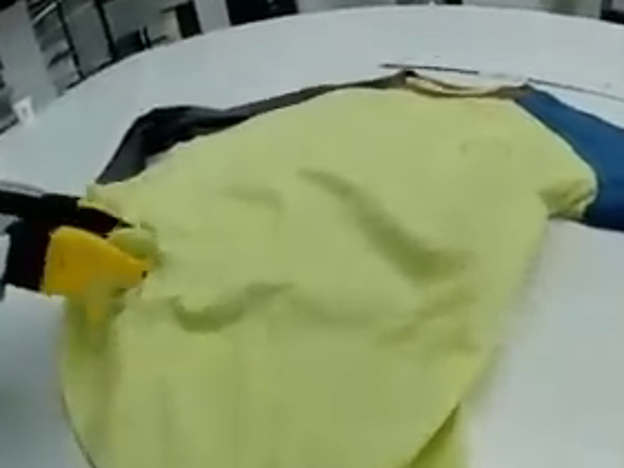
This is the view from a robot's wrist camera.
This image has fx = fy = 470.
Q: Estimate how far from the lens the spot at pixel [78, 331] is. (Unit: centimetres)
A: 22.8
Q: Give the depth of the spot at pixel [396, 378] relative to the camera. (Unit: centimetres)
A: 15.3
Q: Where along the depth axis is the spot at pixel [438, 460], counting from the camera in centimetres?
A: 12.7
